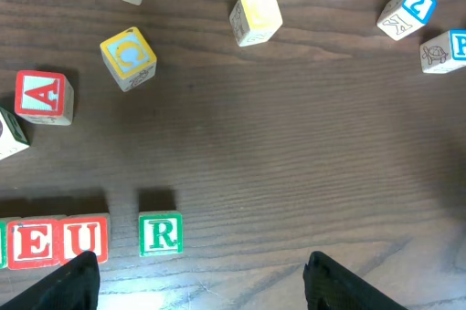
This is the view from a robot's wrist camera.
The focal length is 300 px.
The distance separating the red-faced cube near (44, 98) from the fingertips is 16 cm.
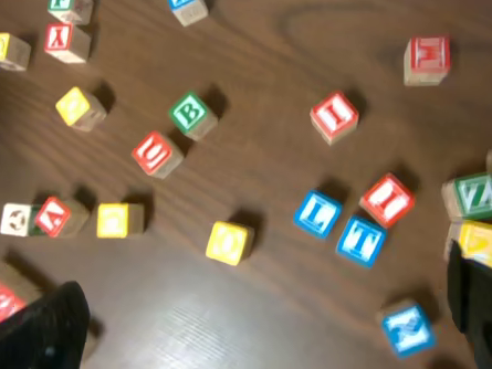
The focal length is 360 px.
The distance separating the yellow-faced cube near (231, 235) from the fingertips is 21 cm.
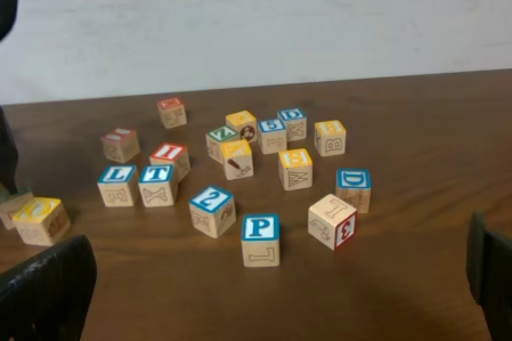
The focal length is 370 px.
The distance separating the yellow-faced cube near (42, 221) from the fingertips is 30 cm.
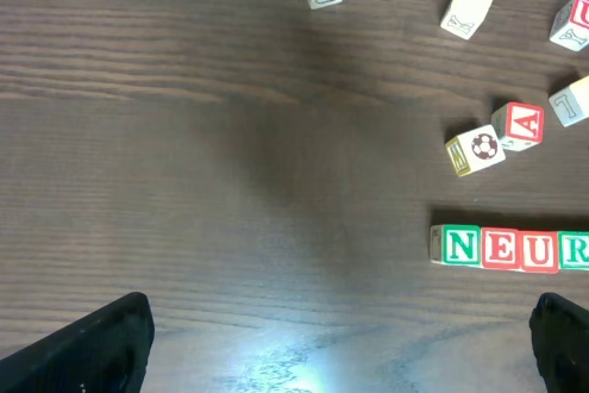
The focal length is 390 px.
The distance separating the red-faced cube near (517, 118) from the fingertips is 27 cm.
